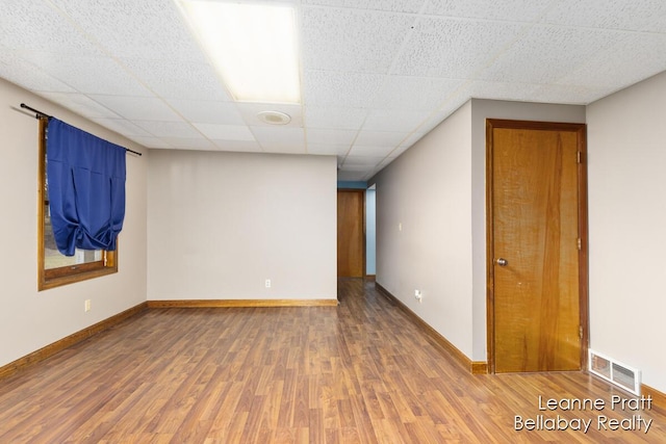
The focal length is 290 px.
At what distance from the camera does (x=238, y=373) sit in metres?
2.32

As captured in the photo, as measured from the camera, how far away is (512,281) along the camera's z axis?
7.86ft

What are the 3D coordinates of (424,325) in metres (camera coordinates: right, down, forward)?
(1.03, 1.18, 3.28)

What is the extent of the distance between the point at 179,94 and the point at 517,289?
10.6 ft

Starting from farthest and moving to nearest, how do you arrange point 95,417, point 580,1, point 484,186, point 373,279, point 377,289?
1. point 373,279
2. point 377,289
3. point 484,186
4. point 95,417
5. point 580,1

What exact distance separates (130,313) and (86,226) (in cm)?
146

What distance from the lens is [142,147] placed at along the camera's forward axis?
4.07 metres

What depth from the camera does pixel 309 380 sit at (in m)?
2.22

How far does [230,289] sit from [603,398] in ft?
13.5

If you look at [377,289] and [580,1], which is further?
[377,289]

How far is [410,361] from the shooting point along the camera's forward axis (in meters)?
2.55

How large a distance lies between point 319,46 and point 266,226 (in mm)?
3027

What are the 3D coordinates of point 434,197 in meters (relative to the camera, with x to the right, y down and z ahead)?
(1.10, -0.27, 3.14)

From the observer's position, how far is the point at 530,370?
7.84 feet

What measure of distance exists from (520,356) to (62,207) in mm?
4249

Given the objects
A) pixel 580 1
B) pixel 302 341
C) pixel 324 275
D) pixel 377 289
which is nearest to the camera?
pixel 580 1

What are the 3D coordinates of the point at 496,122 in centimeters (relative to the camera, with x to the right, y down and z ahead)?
(137, -83, 241)

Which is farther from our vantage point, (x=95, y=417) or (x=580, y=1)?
(x=95, y=417)

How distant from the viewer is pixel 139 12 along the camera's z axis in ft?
4.86

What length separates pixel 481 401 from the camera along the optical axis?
1971 mm

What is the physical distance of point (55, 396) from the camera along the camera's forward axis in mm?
1994

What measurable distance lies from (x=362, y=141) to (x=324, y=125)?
2.44 feet

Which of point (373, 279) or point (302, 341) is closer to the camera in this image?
point (302, 341)
